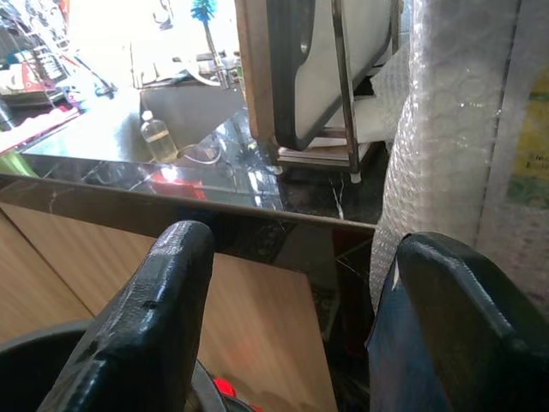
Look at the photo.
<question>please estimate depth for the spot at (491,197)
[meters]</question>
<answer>It's 0.145 m away.</answer>
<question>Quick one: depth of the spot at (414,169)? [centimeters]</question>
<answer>Roughly 17.2 cm.</answer>
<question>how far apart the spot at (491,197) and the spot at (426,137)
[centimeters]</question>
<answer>Roughly 3.7 cm.</answer>
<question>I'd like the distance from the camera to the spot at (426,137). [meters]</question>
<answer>Close to 0.152 m.</answer>
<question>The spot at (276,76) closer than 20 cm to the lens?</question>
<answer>No.</answer>
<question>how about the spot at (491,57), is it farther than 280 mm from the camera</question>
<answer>No.</answer>
